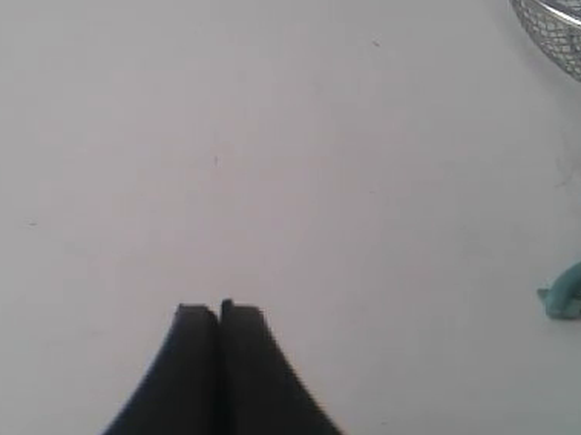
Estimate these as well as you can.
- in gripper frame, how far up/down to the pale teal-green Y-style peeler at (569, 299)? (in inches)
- 2.7 inches down
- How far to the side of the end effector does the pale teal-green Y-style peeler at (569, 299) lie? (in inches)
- 4.9 inches right
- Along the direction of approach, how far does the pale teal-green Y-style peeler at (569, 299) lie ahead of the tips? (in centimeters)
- 13.1 centimeters
